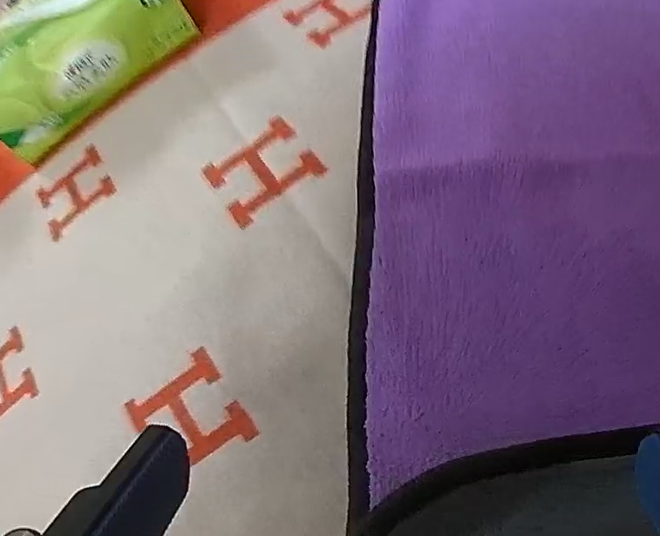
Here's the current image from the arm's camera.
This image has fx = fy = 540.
[INFO] the point at (187,360) depth: 21.2 centimetres
[INFO] the point at (304,108) depth: 24.7 centimetres
[INFO] the point at (422,301) depth: 18.8 centimetres
[INFO] the point at (537,283) depth: 17.9 centimetres
[INFO] the point at (477,512) depth: 13.7 centimetres
[INFO] the point at (64,20) depth: 24.2 centimetres
[INFO] real distance the point at (464,373) to the point at (477,512): 5.1 centimetres
[INFO] est. distance the point at (422,301) to the point at (187,360): 9.7 centimetres
